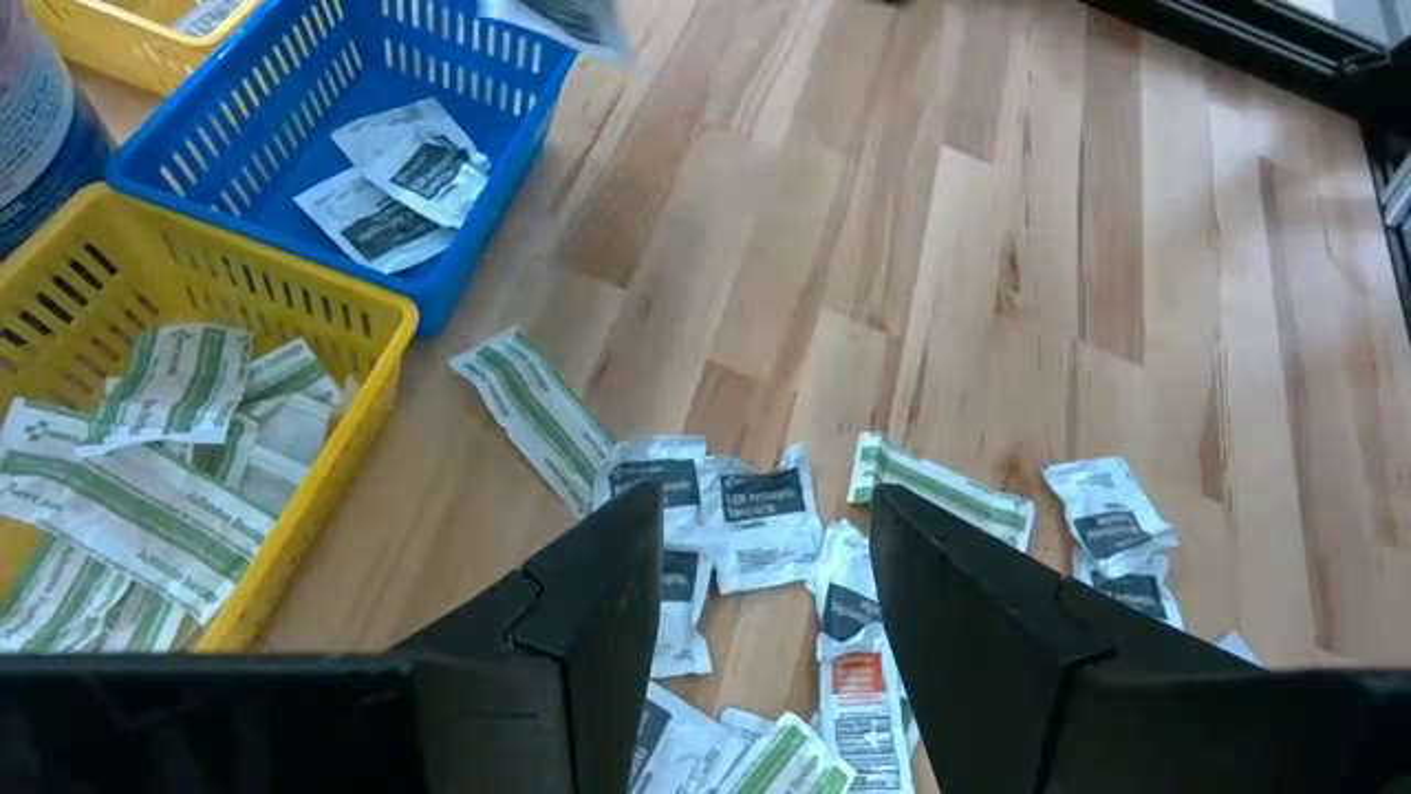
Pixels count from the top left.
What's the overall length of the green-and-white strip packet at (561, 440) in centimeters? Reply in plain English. Best guess, 7.0 cm.
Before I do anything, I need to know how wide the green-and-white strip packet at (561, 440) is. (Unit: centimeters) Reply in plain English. 3.2 cm
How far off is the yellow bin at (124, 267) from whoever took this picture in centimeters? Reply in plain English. Roughly 24.2 cm from the viewpoint.
